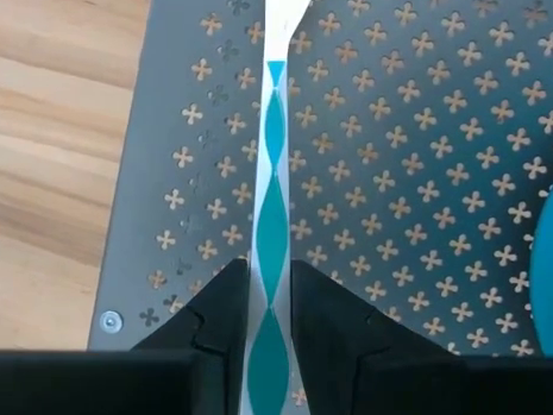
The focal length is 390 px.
pixel x=74, y=365 depth (from camera): 1.3 inches
pixel x=290, y=16 depth (from camera): 5.1 inches
pixel x=453, y=307 depth (from camera): 5.7 inches
pixel x=4, y=51 depth (from camera): 10.9 inches
pixel x=334, y=199 depth (from camera): 5.5 inches
pixel x=370, y=266 depth (from camera): 5.6 inches
viewer distance to pixel x=211, y=316: 2.7 inches
